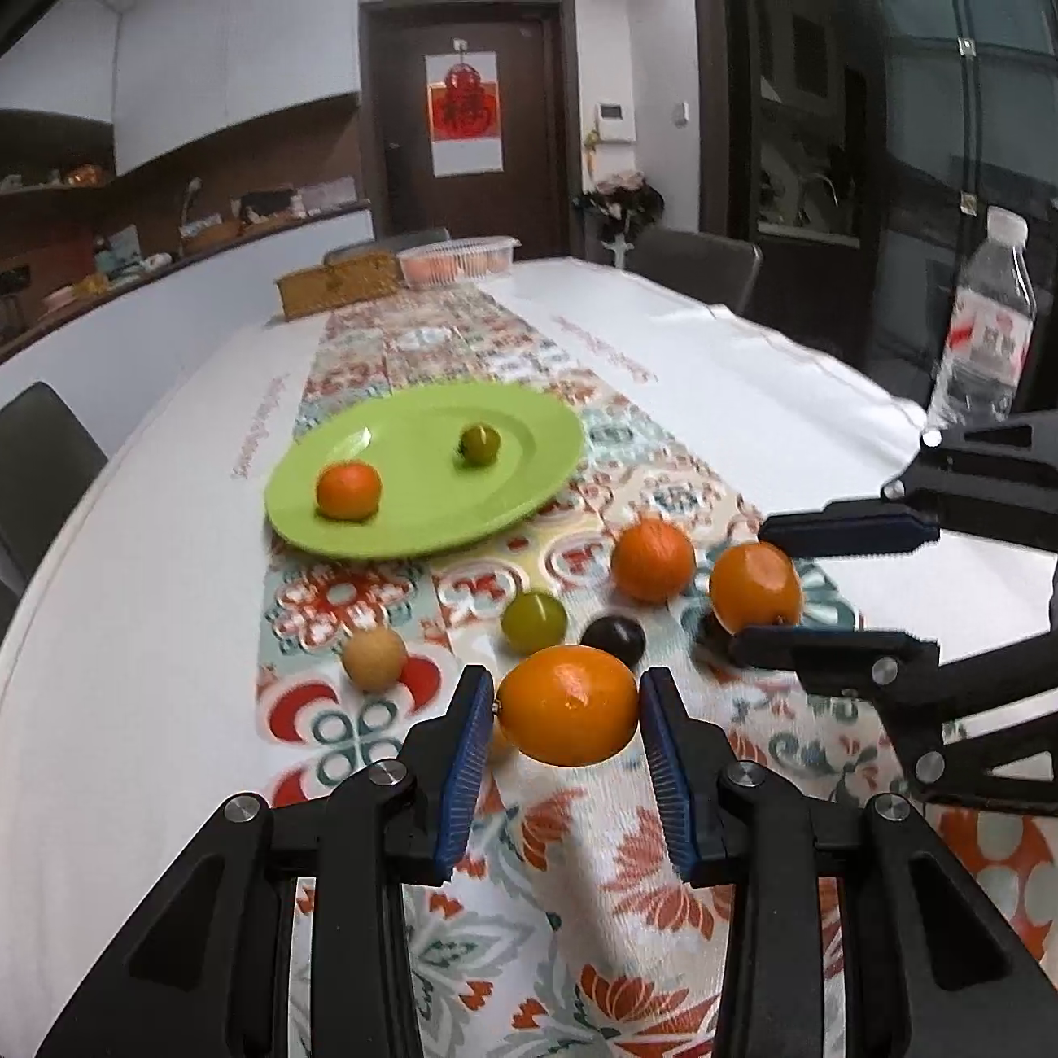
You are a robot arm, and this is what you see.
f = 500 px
<question>relative to the tan longan-ish ball, is the green grape-like fruit at column 533, row 621 left or right in the picture?</question>
<answer>right</answer>
<question>To reach the tan longan-ish ball, does the round tangerine at column 653, row 560 need to go left or right, judging by the image?</question>
<answer>left</answer>
<question>In the image, is the green grape-like fruit at column 533, row 621 down or up with respect to the little green fruit at column 480, row 444?</question>
<answer>down</answer>
<question>From this view, does the round tangerine at column 653, row 560 appear narrower than 9 centimetres? True or false?</question>
<answer>true</answer>
<question>Toward which side of the image, left or right, must the small tangerine at column 348, row 489 move to be horizontally centred?</question>
<answer>right</answer>
<question>For the little green fruit at column 480, row 444 to end up at the round tangerine at column 653, row 560, does it shift right or left?</question>
<answer>right</answer>
